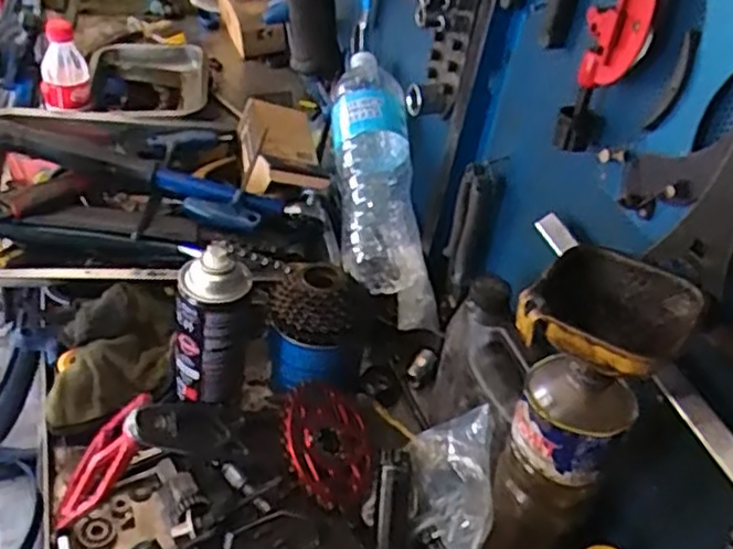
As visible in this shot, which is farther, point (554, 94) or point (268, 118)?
point (268, 118)

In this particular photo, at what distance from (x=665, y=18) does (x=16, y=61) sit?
1.121 metres

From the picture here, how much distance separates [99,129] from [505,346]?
0.603 meters

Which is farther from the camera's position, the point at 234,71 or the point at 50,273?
the point at 234,71

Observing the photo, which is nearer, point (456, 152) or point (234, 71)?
point (456, 152)

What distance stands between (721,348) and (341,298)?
345 mm

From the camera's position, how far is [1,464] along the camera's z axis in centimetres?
160.5

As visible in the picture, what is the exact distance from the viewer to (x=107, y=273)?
75.5 centimetres

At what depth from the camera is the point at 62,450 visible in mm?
691

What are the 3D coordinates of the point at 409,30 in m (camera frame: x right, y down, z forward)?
(0.054, -0.310, 0.955)

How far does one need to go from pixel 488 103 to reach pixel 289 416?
36.2 cm

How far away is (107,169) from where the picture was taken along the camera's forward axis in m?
0.814

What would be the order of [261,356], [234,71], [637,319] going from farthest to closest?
[234,71] > [261,356] > [637,319]

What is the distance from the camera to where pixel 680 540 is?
20.98 inches

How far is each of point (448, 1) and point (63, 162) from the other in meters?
0.447

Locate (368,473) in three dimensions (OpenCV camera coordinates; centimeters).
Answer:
(0.2, 18.4, 69.7)

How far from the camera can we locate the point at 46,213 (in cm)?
78.2

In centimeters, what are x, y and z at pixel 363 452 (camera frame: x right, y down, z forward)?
(-0.3, 17.3, 72.8)

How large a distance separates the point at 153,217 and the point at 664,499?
1.870 ft

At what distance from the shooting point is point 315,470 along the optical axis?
67.5 cm

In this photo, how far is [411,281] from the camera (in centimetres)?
83.4

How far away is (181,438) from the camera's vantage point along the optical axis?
0.617 m

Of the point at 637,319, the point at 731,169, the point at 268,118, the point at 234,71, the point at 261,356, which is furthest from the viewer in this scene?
the point at 234,71
